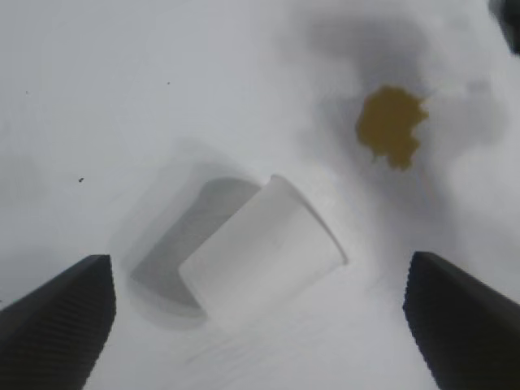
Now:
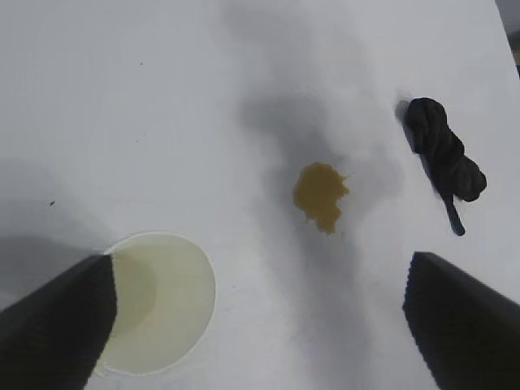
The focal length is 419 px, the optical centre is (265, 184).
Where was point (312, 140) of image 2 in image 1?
[377, 57]
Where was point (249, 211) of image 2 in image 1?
[302, 158]
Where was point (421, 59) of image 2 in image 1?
out of view
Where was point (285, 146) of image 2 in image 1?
[342, 71]
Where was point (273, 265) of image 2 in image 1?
[337, 215]
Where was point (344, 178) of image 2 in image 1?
[421, 100]
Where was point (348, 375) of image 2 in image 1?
hidden
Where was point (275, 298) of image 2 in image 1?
[342, 251]
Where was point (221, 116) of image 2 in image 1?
[258, 48]
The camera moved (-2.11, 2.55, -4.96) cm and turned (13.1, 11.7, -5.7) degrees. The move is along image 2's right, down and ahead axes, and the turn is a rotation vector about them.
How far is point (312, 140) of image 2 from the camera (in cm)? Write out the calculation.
Same point in image 1: (377, 57)
Lens distortion: small
With the camera's turn undone = (377, 57) rotated by (-13.1, -11.7, 5.7) degrees = (293, 166)
Shift in y = 166 − 140 = 26 px
Pixels from centre = 166 − 184 = -18 px
Depth = (focal length × move down − pixels from centre × move ahead) ÷ shift = (419 × 2.55 − (-18) × (-4.96)) ÷ 26 = (1068.45 − 89.28) ÷ 26 = 979.17 ÷ 26 = 37.7 cm
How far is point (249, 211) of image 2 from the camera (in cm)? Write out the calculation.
Same point in image 1: (302, 158)
Lens distortion: small
With the camera's turn undone = (302, 158) rotated by (-13.1, -11.7, 5.7) degrees = (213, 254)
Shift in y = 254 − 211 = 43 px
Pixels from centre = 254 − 184 = 70 px
Depth = (focal length × move down − pixels from centre × move ahead) ÷ shift = (419 × 2.55 − 70 × (-4.96)) ÷ 43 = (1068.45 − (-347.2)) ÷ 43 = 1415.65 ÷ 43 = 32.9 cm
